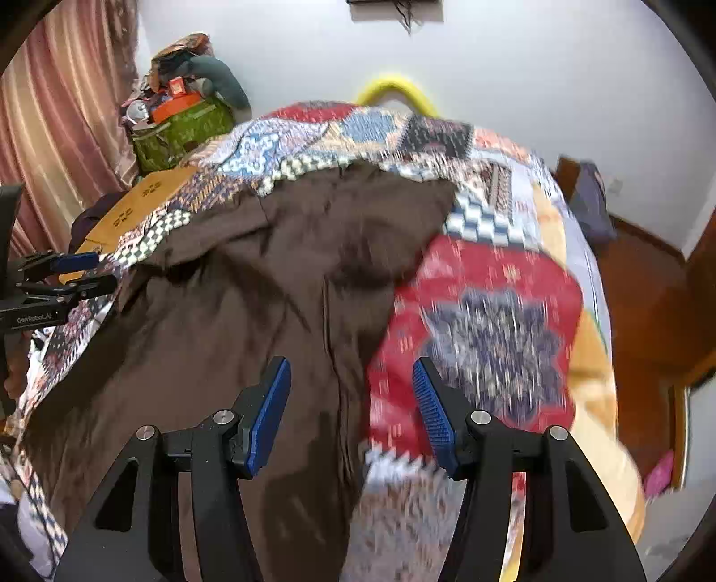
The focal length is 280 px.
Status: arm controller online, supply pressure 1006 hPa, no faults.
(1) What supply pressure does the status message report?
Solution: 1006 hPa
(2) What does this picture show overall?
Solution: A black gripper with blue pads faces a dark brown garment spread over a colourful patchwork-covered bed in a room.
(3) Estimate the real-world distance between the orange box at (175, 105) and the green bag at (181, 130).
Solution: approximately 159mm
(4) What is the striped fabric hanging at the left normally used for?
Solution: Covering a window
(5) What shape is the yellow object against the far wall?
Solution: It is a curved arch.
